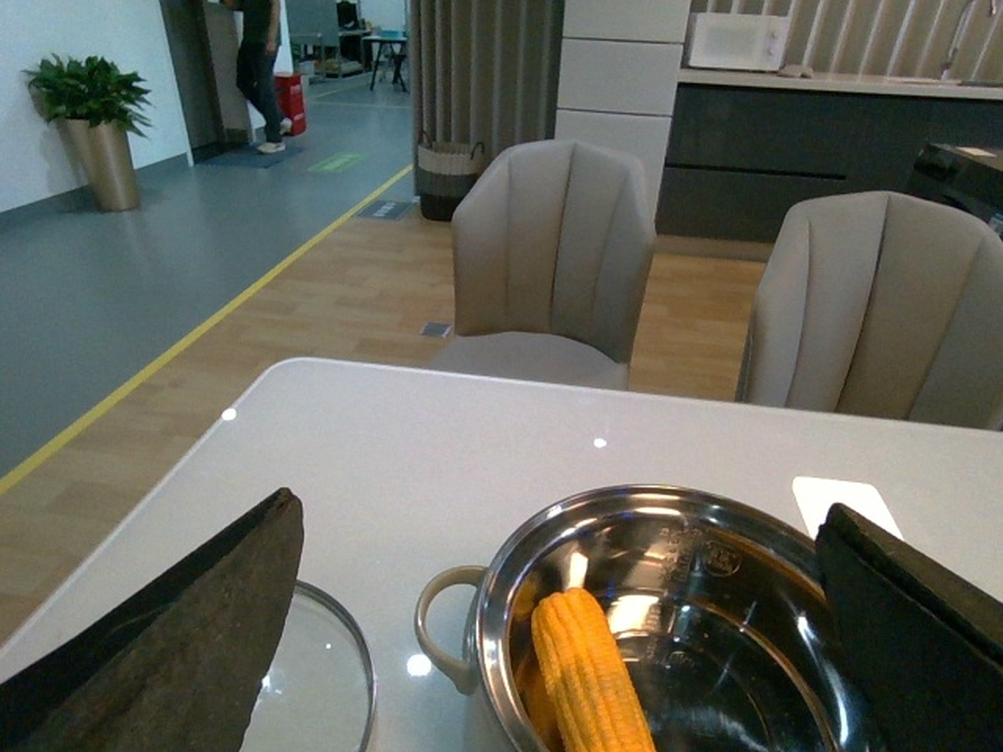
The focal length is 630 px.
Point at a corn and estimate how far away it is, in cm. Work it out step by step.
Location: (586, 680)
Edges: (548, 691), (624, 666)
Size in pixels = √((624 − 548)² + (691 − 666)²) = 80 px
Physical size ≈ 4.5 cm
Distance = focal length × physical size ÷ size in pixels = 630 × 4.5 ÷ 80 = 35.4 cm
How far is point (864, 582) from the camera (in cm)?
8.8
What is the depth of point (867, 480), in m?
0.682
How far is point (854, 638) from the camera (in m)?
0.090
